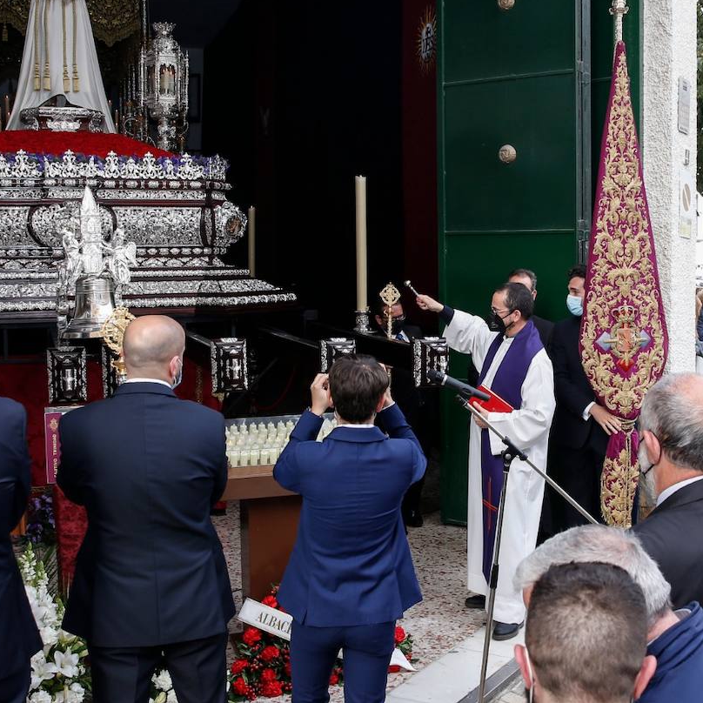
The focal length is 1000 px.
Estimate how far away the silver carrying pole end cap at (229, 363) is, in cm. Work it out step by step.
Edge pixels: (227, 338), (229, 394)
Actual size: about 25.2 cm
Size in pixels = sqrt((229 - 227)^2 + (394 - 338)^2) = 56 px
Distance from the camera = focal length * actual size / size in pixels = 1000 * 25.2 / 56 = 450.0 cm
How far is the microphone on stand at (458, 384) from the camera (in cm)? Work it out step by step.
Edge pixels: (425, 373), (489, 399)
Actual size: about 22.1 cm
Size in pixels = sqrt((489 - 425)^2 + (399 - 373)^2) = 69 px
Distance from the camera = focal length * actual size / size in pixels = 1000 * 22.1 / 69 = 320.3 cm
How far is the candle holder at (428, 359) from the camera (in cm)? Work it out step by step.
Edge pixels: (430, 337), (430, 386)
Actual size: about 24.3 cm
Size in pixels = 386 - 337 = 49 px
Distance from the camera = focal length * actual size / size in pixels = 1000 * 24.3 / 49 = 495.9 cm
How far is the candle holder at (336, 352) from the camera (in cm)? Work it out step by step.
Edge pixels: (328, 338), (328, 372)
Actual size: about 16.5 cm
Size in pixels = 372 - 338 = 34 px
Distance from the camera = focal length * actual size / size in pixels = 1000 * 16.5 / 34 = 485.3 cm
